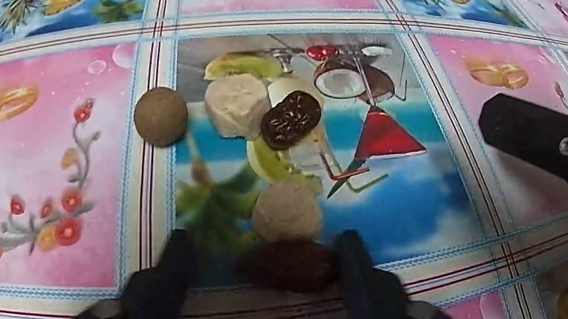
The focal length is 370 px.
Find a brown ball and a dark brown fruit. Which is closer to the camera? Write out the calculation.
Brown ball: at (161, 117), depth ~ 13.8 cm
Dark brown fruit: at (288, 266), depth ~ 11.4 cm
Comparison: 11.4 < 13.8
Closer to the camera: dark brown fruit
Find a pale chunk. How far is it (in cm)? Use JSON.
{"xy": [237, 106], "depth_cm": 14.2}
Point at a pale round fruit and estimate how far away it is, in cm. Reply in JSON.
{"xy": [288, 212], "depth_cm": 12.1}
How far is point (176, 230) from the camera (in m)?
0.12
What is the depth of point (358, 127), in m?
0.16
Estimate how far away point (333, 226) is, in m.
0.13
